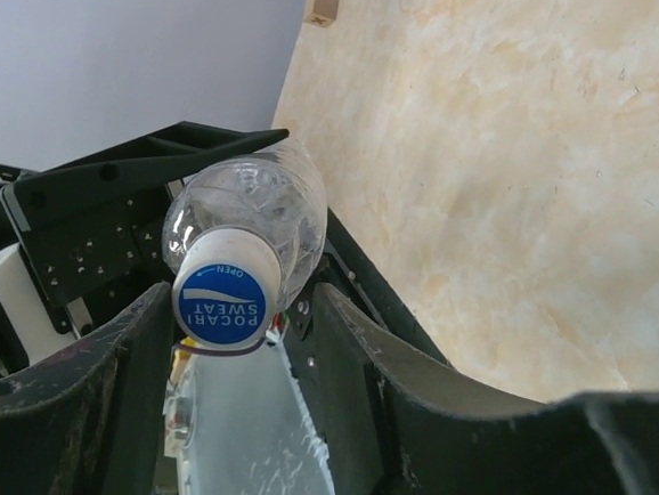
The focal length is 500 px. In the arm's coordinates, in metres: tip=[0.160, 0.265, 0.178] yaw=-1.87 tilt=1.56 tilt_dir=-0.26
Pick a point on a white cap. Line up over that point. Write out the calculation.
White cap: at (227, 277)
Where the gripper would land: (638, 366)
Gap right in the image ≈ 0.012 m, ignoring height (the point only appears left of the landing spot because of the viewpoint)
Gap up in the image ≈ -0.005 m, ignoring height (the point only appears above the landing spot because of the viewpoint)
Image right, in the arm's axes = (cos(yaw), sin(yaw)) = (cos(-1.87), sin(-1.87)) = (-0.295, -0.956)
Image up, in the arm's axes = (-sin(yaw), cos(yaw)) = (0.956, -0.295)
Move = gap right × image right + gap up × image up = 0.012 × (-0.295, -0.956) + (-0.005) × (0.956, -0.295) = (-0.008, -0.010) m
Goal = tip + move = (0.160, 0.265) + (-0.008, -0.010) = (0.152, 0.255) m
Length of the move = √((-0.008)² + (-0.010)²) = 0.013 m
Lined up already (within 0.02 m)? 0.013 < 0.02, so yes
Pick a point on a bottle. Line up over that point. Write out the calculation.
Bottle: at (244, 227)
Where the gripper would land: (638, 366)
Gap right in the image ≈ 0.007 m, ignoring height (the point only appears left of the landing spot because of the viewpoint)
Gap up in the image ≈ 0.019 m
Image right, in the arm's axes = (cos(yaw), sin(yaw)) = (cos(-1.87), sin(-1.87)) = (-0.295, -0.956)
Image up, in the arm's axes = (-sin(yaw), cos(yaw)) = (0.956, -0.295)
Move = gap right × image right + gap up × image up = 0.007 × (-0.295, -0.956) + 0.019 × (0.956, -0.295) = (0.016, -0.012) m
Goal = tip + move = (0.160, 0.265) + (0.016, -0.012) = (0.176, 0.253) m
Length of the move = √(0.016² + (-0.012)²) = 0.02000 m
Lined up already (within 0.02 m)? 0.02000 ≥ 0.02, so no
